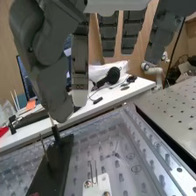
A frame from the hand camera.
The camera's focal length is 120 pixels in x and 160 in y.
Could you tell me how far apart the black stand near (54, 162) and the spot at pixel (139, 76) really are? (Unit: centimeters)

259.3

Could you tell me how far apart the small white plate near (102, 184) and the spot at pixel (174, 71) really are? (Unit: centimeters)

313.7

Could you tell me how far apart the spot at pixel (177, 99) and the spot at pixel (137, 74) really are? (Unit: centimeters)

240.2

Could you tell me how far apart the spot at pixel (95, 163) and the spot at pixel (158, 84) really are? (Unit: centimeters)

272.1

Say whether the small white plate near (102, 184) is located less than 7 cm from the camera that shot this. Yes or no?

No

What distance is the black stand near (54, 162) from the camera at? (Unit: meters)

0.251

